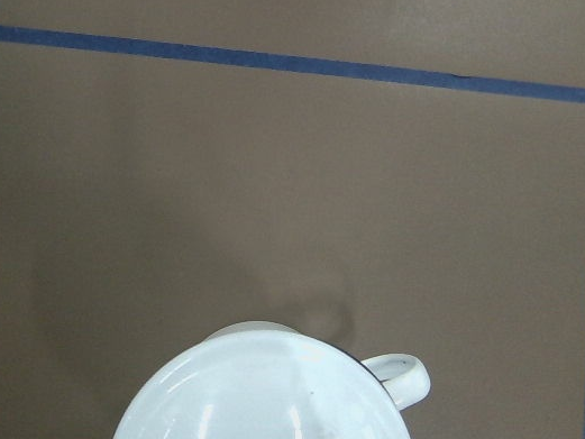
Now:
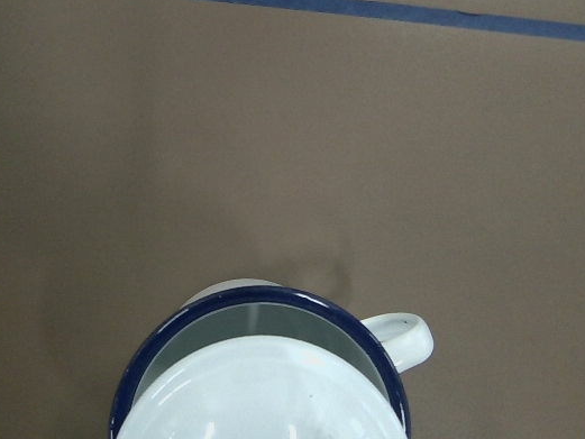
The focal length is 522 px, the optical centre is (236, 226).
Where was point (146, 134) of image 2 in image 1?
[163, 186]
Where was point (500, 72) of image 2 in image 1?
[489, 129]
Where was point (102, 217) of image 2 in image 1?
[122, 264]
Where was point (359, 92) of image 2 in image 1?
[360, 148]
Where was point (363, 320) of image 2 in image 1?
[365, 360]
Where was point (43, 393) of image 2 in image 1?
[65, 431]
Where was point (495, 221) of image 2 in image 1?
[487, 267]
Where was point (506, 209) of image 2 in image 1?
[497, 256]
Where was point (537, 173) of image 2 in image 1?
[524, 222]
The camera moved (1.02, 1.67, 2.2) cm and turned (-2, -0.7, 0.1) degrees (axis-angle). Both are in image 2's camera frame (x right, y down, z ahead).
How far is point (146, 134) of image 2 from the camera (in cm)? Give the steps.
In image 1: (163, 186)
Lens distortion: small
With the camera's turn undone = (163, 186) rotated by (2, 0.7, -0.1) degrees = (169, 168)
Parallax in y = 168 - 134 = 34 px
Pixels from centre = 168 - 226 = -58 px
Depth = (focal length * move down - pixels from centre * move ahead) / parallax = (522 * 1.67 - (-58) * 2.2) / 34 = (871.74 - (-127.6)) / 34 = 999.34 / 34 = 29.4 cm
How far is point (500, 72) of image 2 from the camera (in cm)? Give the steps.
In image 1: (489, 129)
Lens distortion: small
With the camera's turn undone = (489, 129) rotated by (2, 0.7, -0.1) degrees = (499, 109)
Parallax in y = 109 - 72 = 37 px
Pixels from centre = 109 - 226 = -117 px
Depth = (focal length * move down - pixels from centre * move ahead) / parallax = (522 * 1.67 - (-117) * 2.2) / 37 = (871.74 - (-257.4)) / 37 = 1129.14 / 37 = 30.5 cm
